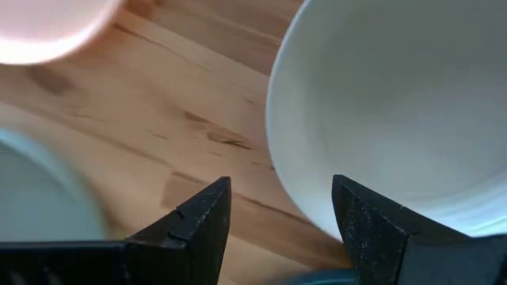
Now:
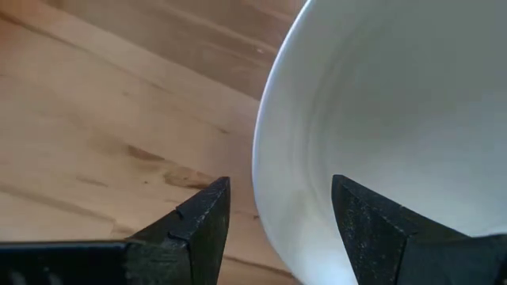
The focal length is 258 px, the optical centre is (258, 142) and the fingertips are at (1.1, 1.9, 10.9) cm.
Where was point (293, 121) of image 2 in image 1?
[297, 99]
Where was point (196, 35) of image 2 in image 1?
[234, 35]
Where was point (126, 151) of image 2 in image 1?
[183, 115]
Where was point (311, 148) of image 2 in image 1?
[312, 119]
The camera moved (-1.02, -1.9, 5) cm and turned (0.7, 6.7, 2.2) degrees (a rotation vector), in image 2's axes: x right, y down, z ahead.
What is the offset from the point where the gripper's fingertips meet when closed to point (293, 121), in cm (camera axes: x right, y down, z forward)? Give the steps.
Same point in image 1: (297, 99)
Lens distortion: small
Corrected for the turn = (297, 99) rotated by (-0.7, -6.7, -2.2) degrees = (265, 102)
Parallax in x = 265 - 293 = -28 px
Pixels from centre = 265 - 258 = 7 px
Depth = (focal length * move right - pixels from centre * move ahead) / parallax = (258 * (-1.02) - 7 * 5) / (-28) = (-263.16 - 35) / (-28) = -298.16 / (-28) = 10.6 cm
Right of the camera = (x - centre x) * depth / focal length = (293 - 258) * 10.6 / 258 = 1.4 cm
Down from the camera = (y - centre y) * depth / focal length = (121 - 142) * 10.6 / 258 = -0.9 cm
Offset = (right, down, depth) - fingertips = (1.4, -0.9, 10.6) - (1.1, 1.9, 10.9) = (0.3, -2.8, -0.3) cm
Between the fingers? no
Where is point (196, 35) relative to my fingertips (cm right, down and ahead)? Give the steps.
Same point in image 1: (234, 35)
Lens distortion: small
Corrected for the turn = (234, 35) rotated by (-0.7, -6.7, -2.2) degrees = (199, 38)
Parallax in x = 199 - 196 = 3 px, too small to triangulate
Depth by eye ~ 10.4 cm
Right of the camera = (x - centre x) * depth / focal length = (196 - 258) * 10.4 / 258 = -2.5 cm
Down from the camera = (y - centre y) * depth / focal length = (35 - 142) * 10.4 / 258 = -4.3 cm
Offset = (right, down, depth) - fingertips = (-2.5, -4.3, 10.4) - (1.1, 1.9, 10.9) = (-3.6, -6.2, -0.5) cm
Between the fingers? no
